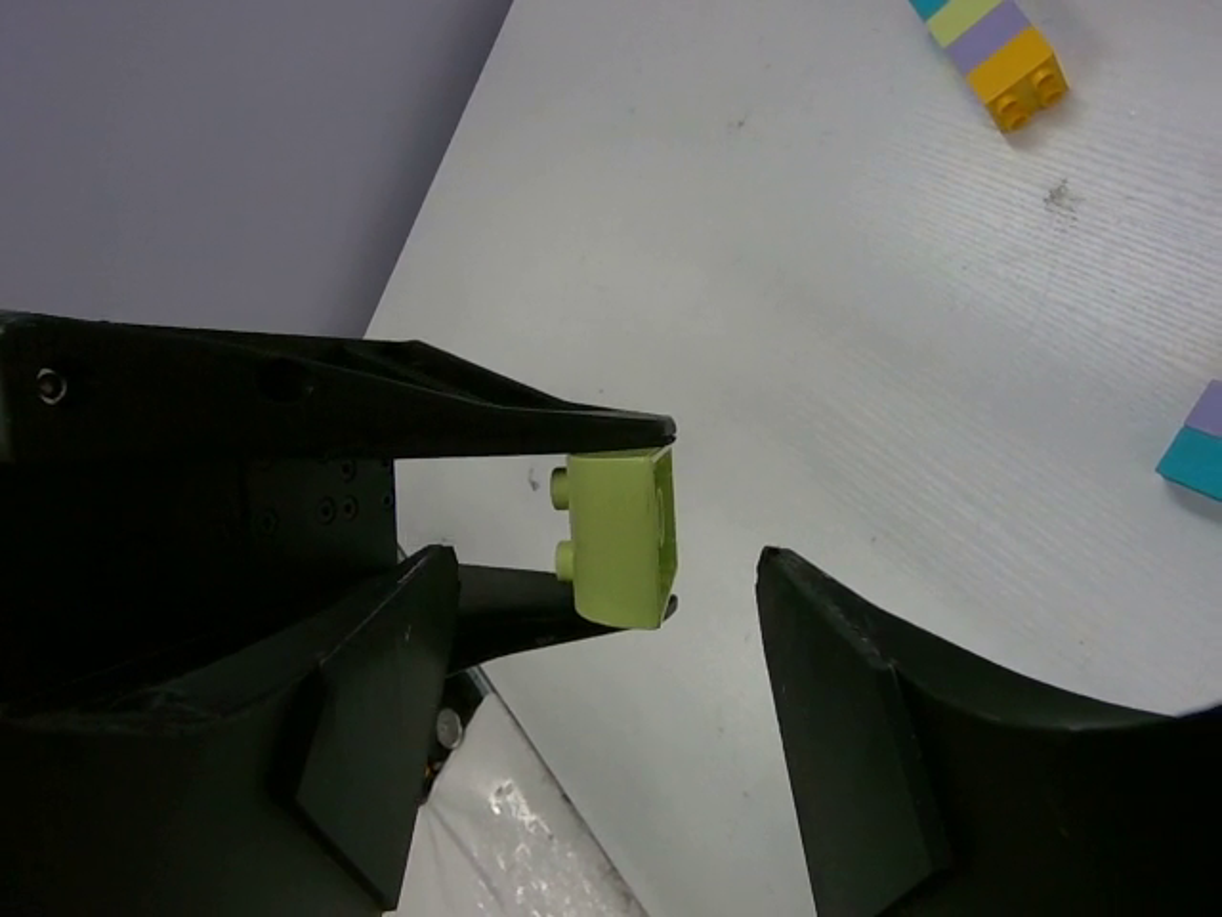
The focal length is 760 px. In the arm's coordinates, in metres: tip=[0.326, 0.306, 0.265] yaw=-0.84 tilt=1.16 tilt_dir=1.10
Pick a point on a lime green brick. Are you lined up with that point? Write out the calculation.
Lime green brick: at (621, 535)
Where the gripper would land, going straight down: (604, 560)
Offset right in the image ≈ 0.007 m
Offset up in the image ≈ 0.005 m
Image right, in the arm's axes = (cos(yaw), sin(yaw)) = (cos(-0.84), sin(-0.84)) = (0.667, -0.745)
Image up, in the arm's axes = (-sin(yaw), cos(yaw)) = (0.745, 0.667)
Move = offset right × image right + offset up × image up = 0.007 × (0.667, -0.745) + 0.005 × (0.745, 0.667) = (0.008, -0.002) m
New position = tip + move = (0.326, 0.306) + (0.008, -0.002) = (0.334, 0.304) m
Distance to move = √(0.008² + (-0.002)²) = 0.008 m
Lined up (within 0.02 m)? 0.008 < 0.02, so yes
